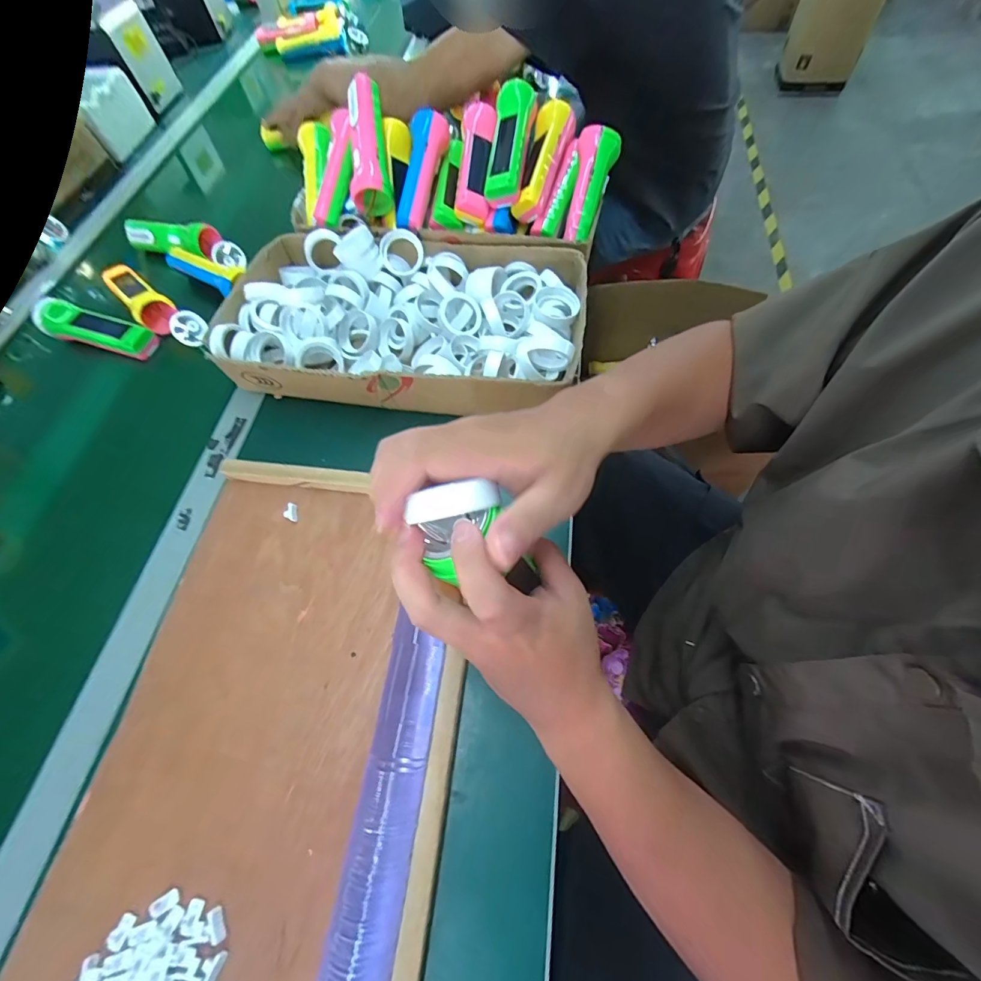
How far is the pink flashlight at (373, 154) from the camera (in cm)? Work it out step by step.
Endpoints: (367, 75), (371, 217)
Actual size: about 17.9 cm
Size in the image = sqrt((371 - 367)^2 + (217 - 75)^2) = 142 px
Focal length: about 440 px
Depth = focal length * actual size / size in the image = 440 * 17.9 / 142 = 55.5 cm
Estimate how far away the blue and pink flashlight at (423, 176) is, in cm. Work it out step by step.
Endpoints: (432, 109), (414, 232)
Actual size: about 16.1 cm
Size in the image = sqrt((432 - 414)^2 + (232 - 109)^2) = 124 px
Depth = focal length * actual size / size in the image = 440 * 16.1 / 124 = 57.1 cm
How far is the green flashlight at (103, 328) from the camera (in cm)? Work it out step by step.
Endpoints: (33, 310), (155, 351)
Actual size: about 17.9 cm
Size in the image = sqrt((155 - 33)^2 + (351 - 310)^2) = 129 px
Depth = focal length * actual size / size in the image = 440 * 17.9 / 129 = 61.1 cm
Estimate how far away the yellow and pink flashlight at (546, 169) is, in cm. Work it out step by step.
Endpoints: (561, 99), (526, 225)
Actual size: about 16.7 cm
Size in the image = sqrt((561 - 526)^2 + (225 - 99)^2) = 131 px
Depth = focal length * actual size / size in the image = 440 * 16.7 / 131 = 56.1 cm
